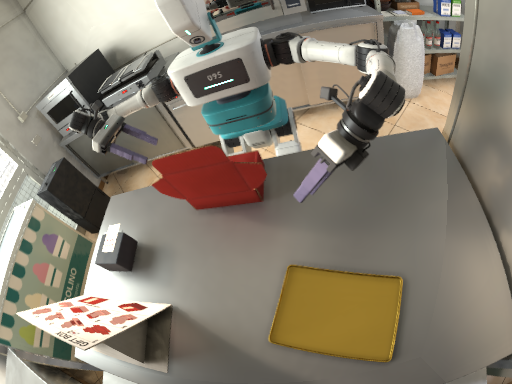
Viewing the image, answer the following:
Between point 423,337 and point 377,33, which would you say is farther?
point 377,33

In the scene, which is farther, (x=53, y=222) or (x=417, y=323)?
(x=53, y=222)

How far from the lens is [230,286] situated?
57.3cm

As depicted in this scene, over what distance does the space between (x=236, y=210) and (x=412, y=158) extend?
54.0 centimetres

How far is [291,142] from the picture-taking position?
1132 millimetres

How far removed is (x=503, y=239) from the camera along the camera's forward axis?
38.1 centimetres

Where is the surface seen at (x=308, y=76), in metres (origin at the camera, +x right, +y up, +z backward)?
(0.399, 0.878, -1.683)

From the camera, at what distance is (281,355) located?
44.2 centimetres

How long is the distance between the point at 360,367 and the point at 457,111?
727 mm

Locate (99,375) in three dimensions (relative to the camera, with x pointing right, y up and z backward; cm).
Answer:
(-123.9, -145.3, -125.7)

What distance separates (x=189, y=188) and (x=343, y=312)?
1.587 ft

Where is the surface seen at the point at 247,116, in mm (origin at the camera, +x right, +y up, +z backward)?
(-31, 277, -865)

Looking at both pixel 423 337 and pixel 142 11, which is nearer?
pixel 423 337

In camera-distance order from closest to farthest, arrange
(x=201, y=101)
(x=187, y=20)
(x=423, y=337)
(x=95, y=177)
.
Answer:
(x=423, y=337)
(x=187, y=20)
(x=201, y=101)
(x=95, y=177)

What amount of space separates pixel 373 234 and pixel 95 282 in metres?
0.913

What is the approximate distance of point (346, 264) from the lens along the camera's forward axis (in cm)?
51.5

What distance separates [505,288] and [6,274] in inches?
89.91

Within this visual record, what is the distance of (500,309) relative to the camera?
0.998 feet

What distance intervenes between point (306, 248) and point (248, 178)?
0.720ft

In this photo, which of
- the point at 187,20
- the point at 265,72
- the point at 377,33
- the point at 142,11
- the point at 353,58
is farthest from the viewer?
the point at 142,11

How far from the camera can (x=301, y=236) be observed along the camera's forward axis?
0.591m

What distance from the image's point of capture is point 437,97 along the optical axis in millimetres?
1750

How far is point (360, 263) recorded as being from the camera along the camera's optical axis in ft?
1.654
